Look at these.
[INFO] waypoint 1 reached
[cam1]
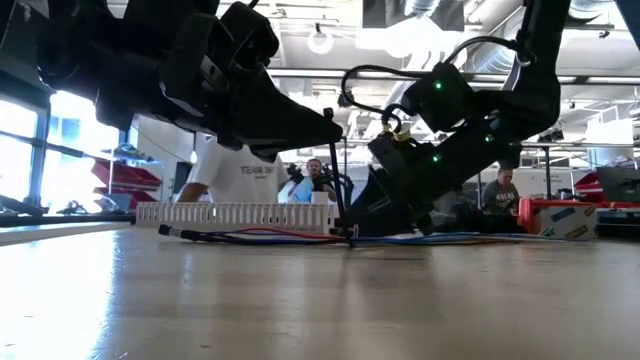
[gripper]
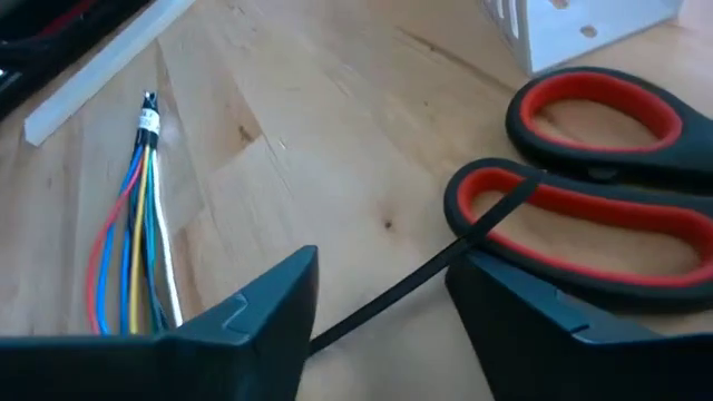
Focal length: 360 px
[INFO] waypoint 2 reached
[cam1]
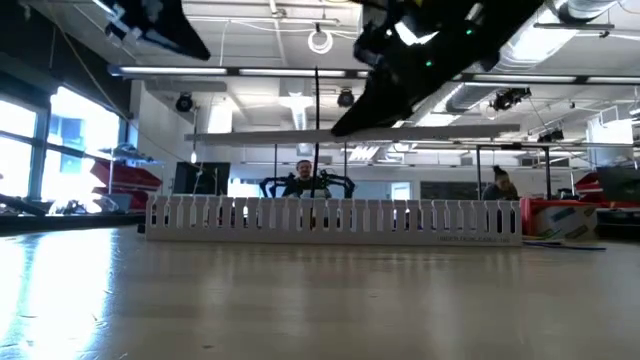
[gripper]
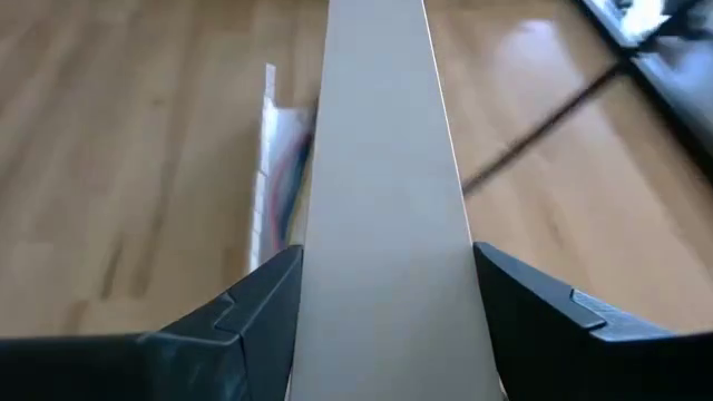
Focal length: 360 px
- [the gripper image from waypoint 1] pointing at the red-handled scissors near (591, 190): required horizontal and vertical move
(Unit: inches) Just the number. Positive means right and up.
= (1.7, 1.1)
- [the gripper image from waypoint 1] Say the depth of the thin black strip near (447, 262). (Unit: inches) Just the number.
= 3.6
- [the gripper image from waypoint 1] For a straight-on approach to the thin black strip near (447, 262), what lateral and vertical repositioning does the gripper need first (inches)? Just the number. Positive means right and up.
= (0.5, 0.3)
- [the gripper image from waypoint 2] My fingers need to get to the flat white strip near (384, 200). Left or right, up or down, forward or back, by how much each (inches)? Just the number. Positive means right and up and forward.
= (-0.1, 0.7, 0.2)
